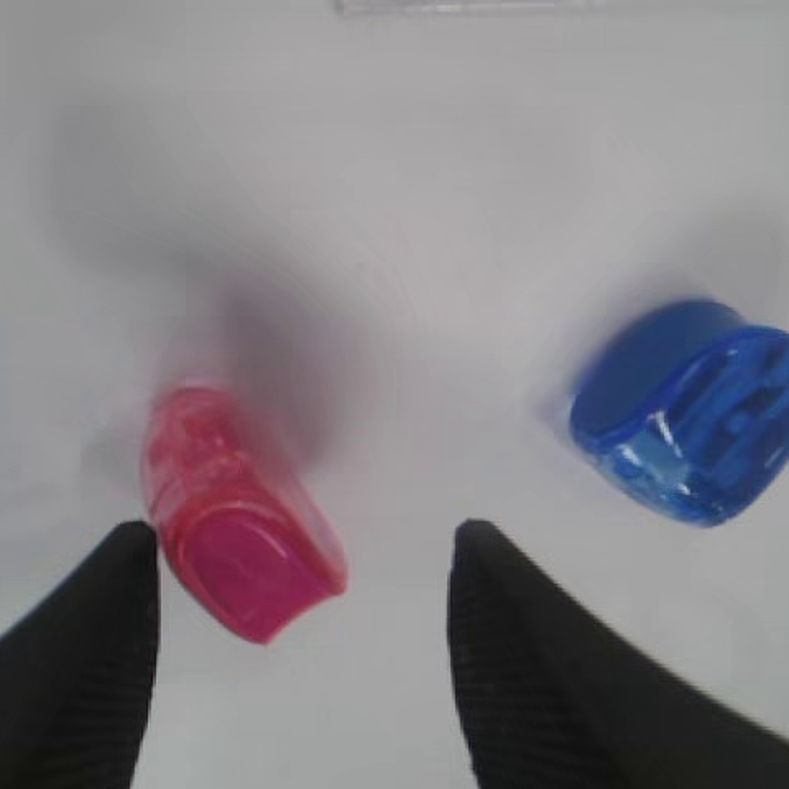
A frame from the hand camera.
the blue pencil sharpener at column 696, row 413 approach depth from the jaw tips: 3.3 centimetres
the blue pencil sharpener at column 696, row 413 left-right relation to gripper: right
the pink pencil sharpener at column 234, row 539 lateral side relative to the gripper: left
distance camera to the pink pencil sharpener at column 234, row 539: 11.3 centimetres
